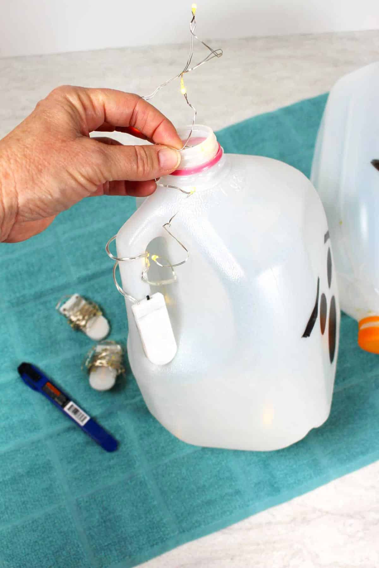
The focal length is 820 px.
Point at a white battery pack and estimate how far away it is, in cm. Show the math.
Pixel: (155, 329)
Edges: (147, 296), (164, 364)
Size in pixels = sqrt((164 - 147)**2 + (364 - 296)**2) = 70 px
Real size ~ 5.1 cm
Distance = focal length * real size / size in pixels = 820 * 5.1 / 70 = 59.7 cm
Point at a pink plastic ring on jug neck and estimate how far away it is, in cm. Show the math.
Pixel: (200, 167)
Edges: (171, 175), (223, 153)
Size in pixels = sqrt((223 - 171)**2 + (175 - 153)**2) = 56 px
Real size ~ 4.0 cm
Distance = focal length * real size / size in pixels = 820 * 4.0 / 56 = 58.6 cm
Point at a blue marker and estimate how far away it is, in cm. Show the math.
Pixel: (65, 405)
Edges: (20, 365), (116, 448)
Size in pixels = sqrt((116 - 20)**2 + (448 - 365)**2) = 127 px
Real size ~ 11.6 cm
Distance = focal length * real size / size in pixels = 820 * 11.6 / 127 = 74.9 cm
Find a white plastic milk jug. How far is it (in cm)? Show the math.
Pixel: (231, 300)
Edges: (207, 127), (245, 448)
Size in pixels = sqrt((245 - 207)**2 + (448 - 127)**2) = 323 px
Real size ~ 23.9 cm
Distance = focal length * real size / size in pixels = 820 * 23.9 / 323 = 60.7 cm
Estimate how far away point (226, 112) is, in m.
0.982
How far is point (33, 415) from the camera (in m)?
0.749
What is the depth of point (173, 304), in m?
0.629
